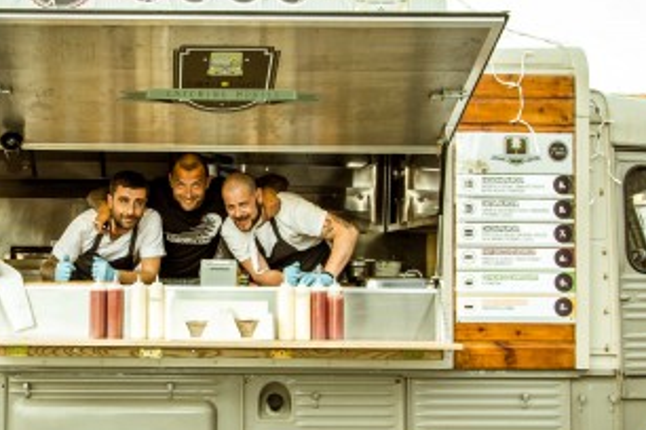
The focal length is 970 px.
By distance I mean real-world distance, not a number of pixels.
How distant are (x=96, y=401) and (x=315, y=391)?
1098mm

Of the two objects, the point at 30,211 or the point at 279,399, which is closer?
the point at 279,399

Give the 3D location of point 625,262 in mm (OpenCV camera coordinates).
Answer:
(1546, 246, 5119)

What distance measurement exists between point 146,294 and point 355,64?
152cm

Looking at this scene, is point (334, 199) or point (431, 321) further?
point (334, 199)

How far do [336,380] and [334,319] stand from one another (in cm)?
32

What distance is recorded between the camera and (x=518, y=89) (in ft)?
16.7

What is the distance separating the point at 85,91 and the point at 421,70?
1668 mm

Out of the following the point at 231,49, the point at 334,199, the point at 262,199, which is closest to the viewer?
the point at 231,49

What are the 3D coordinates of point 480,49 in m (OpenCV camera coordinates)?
(0.71, -0.75, 4.50)

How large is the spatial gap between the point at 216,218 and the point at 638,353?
2568 mm

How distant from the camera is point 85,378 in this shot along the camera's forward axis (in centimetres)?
475

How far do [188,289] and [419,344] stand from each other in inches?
46.1

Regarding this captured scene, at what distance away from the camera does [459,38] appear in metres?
4.43

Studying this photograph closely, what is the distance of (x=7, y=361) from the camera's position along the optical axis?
4661 millimetres

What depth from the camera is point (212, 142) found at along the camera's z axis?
558 centimetres

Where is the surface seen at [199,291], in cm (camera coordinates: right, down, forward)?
(-63, 39, 488)

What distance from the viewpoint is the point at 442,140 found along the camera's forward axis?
204 inches

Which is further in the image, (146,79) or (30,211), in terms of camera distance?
(30,211)

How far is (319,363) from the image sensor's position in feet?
15.8

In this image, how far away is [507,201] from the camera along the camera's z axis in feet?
16.5

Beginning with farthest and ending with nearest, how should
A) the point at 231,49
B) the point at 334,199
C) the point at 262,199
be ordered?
the point at 334,199, the point at 262,199, the point at 231,49

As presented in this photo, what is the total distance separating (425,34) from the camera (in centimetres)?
440
